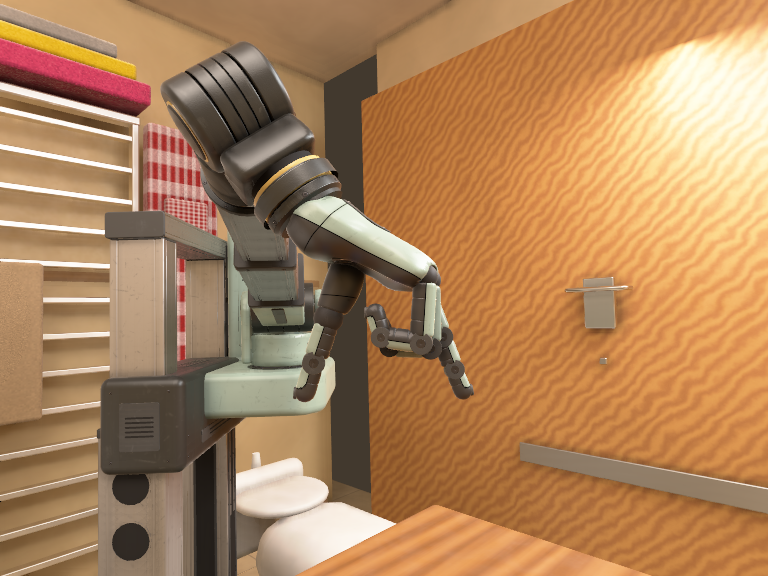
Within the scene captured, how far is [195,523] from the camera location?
1.174 metres

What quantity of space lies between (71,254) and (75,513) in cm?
99.9

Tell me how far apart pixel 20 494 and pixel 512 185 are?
2109mm

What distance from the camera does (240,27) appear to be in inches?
92.02

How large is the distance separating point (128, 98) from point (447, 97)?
1305 mm

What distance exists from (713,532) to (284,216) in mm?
1654

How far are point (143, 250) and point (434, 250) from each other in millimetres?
1398

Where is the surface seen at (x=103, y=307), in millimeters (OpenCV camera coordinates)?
(-1178, 82, 1981)

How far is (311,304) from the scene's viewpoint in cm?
102.8

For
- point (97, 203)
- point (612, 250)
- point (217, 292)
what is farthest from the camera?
point (97, 203)

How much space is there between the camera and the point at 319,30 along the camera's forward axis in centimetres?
238.0

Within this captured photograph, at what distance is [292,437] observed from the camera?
2.623m

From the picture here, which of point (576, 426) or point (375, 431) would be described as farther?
point (375, 431)

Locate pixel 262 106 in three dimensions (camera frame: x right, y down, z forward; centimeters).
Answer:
(-8.3, -12.3, 32.1)

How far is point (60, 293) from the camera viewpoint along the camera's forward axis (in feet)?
6.149

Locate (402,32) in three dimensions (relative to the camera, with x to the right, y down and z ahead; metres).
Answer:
(0.094, -1.292, 2.384)

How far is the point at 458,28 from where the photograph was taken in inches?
84.50

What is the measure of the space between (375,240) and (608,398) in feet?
5.002

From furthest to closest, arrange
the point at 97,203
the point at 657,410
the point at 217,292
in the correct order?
the point at 97,203, the point at 657,410, the point at 217,292

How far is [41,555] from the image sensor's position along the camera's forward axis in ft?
5.857

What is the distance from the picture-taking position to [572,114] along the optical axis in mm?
1677

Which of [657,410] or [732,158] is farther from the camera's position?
[657,410]

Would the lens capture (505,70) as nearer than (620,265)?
No
